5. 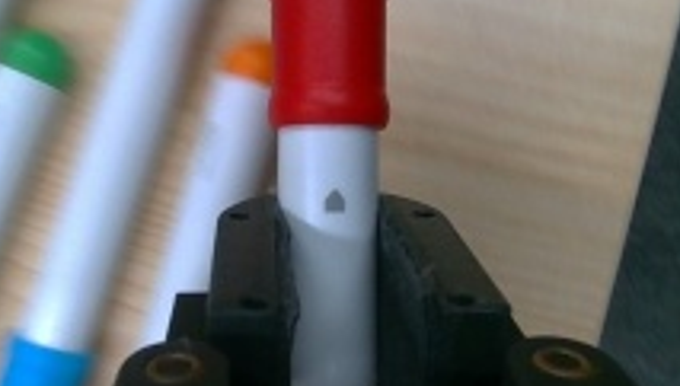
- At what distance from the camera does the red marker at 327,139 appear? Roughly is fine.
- Roughly 9 centimeters from the viewpoint.
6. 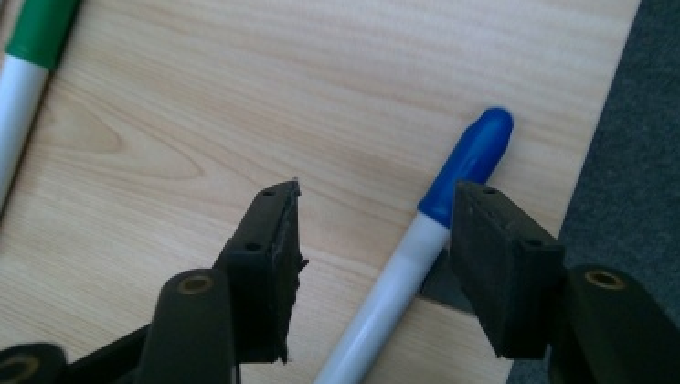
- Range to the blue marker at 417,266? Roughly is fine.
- It's roughly 15 centimeters from the lens.
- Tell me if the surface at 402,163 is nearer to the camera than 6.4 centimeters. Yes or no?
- no
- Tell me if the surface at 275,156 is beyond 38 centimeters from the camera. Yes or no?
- no
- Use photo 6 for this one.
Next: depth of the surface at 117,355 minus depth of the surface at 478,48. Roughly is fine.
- Roughly -9 centimeters.
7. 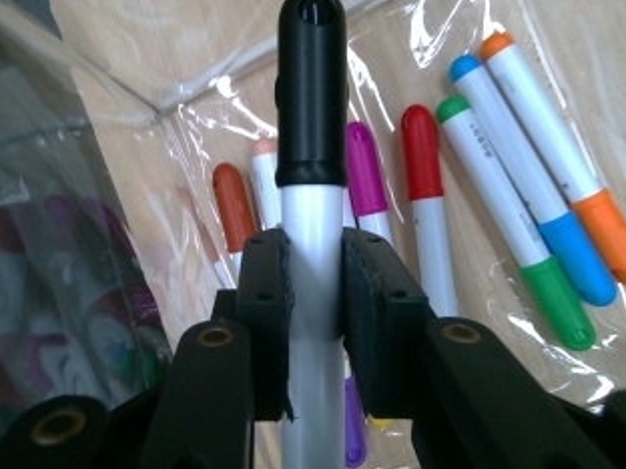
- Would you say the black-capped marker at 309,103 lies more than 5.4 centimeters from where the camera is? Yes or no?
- yes
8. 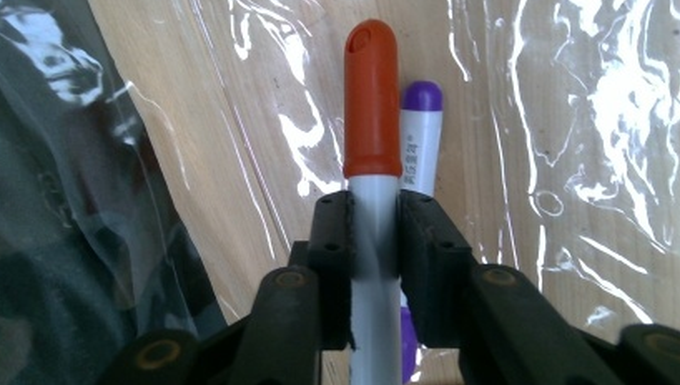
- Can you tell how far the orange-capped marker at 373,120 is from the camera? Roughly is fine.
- 9 centimeters or so.
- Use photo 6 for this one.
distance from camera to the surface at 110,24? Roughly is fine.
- 18 centimeters or so.
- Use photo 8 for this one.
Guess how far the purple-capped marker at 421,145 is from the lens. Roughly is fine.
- The camera is 13 centimeters from the purple-capped marker at 421,145.
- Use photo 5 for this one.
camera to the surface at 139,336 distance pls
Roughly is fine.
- It's about 14 centimeters away.
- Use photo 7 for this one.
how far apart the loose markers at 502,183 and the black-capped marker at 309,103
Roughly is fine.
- They're about 15 centimeters apart.
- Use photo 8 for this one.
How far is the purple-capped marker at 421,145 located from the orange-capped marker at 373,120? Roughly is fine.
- They're about 4 centimeters apart.
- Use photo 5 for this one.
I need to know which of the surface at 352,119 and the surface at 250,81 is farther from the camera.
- I think the surface at 250,81.
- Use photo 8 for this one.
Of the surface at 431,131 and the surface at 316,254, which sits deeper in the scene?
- the surface at 431,131
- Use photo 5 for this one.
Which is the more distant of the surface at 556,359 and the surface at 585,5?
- The surface at 585,5.
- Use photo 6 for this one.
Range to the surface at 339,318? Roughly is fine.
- I'd say 16 centimeters.
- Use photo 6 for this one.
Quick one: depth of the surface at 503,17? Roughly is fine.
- Depth: 15 centimeters.
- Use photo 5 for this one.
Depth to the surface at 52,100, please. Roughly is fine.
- It's about 14 centimeters away.
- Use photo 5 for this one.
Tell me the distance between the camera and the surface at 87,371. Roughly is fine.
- It's roughly 14 centimeters from the lens.
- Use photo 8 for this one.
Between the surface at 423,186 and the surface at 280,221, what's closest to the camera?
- The nearer one is the surface at 423,186.
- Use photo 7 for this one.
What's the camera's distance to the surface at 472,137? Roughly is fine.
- Estimated at 21 centimeters.
